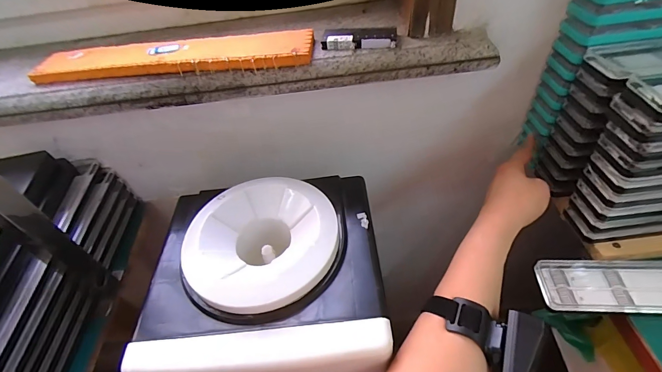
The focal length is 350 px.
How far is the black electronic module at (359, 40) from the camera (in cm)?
42.0
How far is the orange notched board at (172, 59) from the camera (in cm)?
43.0
